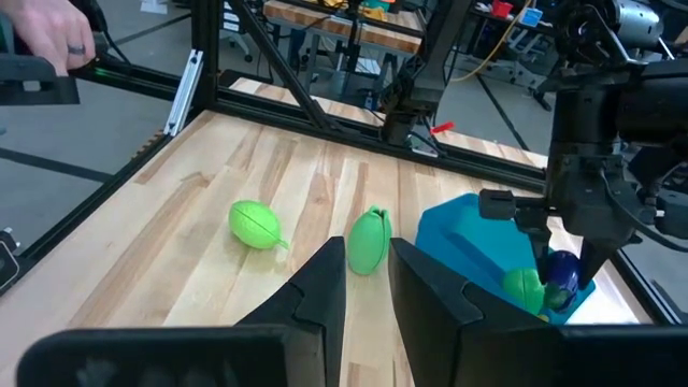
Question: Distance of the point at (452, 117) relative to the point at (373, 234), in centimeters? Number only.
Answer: 321.0

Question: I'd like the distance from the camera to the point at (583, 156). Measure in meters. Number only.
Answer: 0.314

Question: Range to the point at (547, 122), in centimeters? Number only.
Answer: 380.8

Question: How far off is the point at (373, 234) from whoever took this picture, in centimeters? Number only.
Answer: 38.2

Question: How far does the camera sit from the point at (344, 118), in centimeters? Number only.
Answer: 70.5

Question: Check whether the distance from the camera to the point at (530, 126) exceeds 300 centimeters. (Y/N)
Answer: Y

